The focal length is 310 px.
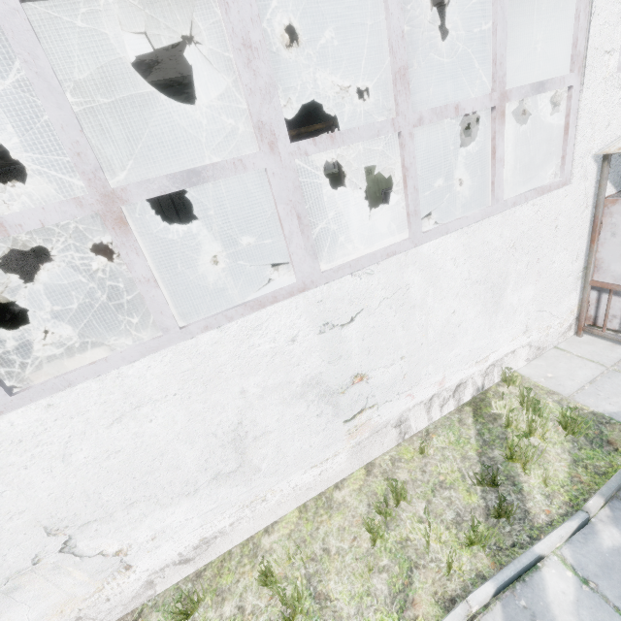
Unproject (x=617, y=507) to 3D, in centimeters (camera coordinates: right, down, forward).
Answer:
(313, 201, 316)

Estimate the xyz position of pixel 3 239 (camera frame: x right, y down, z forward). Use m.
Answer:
(-15.51, -3.60, 15.68)

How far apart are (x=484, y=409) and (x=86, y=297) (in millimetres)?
9106

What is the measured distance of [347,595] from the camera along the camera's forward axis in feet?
10.0

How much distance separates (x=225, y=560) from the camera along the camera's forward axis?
11.9 ft

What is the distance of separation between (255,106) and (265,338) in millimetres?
1971

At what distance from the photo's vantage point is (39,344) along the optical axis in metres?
12.0

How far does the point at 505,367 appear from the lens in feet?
15.8

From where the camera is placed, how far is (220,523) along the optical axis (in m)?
3.54

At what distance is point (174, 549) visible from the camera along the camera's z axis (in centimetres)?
338

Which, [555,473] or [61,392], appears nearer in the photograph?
[61,392]

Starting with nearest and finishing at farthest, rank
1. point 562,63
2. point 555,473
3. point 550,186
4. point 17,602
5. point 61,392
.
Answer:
point 61,392 → point 17,602 → point 555,473 → point 550,186 → point 562,63

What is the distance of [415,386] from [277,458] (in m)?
2.03

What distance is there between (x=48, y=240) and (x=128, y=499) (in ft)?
21.5

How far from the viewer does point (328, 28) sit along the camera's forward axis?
29.2ft

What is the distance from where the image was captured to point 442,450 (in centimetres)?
418

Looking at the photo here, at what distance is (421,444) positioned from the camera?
4328 mm

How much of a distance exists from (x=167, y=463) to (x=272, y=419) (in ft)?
3.55

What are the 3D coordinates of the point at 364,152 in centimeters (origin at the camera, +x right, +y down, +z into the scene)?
(385, -1128, 2222)

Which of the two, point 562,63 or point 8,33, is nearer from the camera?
point 8,33

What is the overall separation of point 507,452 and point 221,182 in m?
19.6

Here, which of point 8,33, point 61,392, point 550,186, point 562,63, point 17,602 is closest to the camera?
point 8,33

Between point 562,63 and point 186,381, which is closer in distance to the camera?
point 186,381
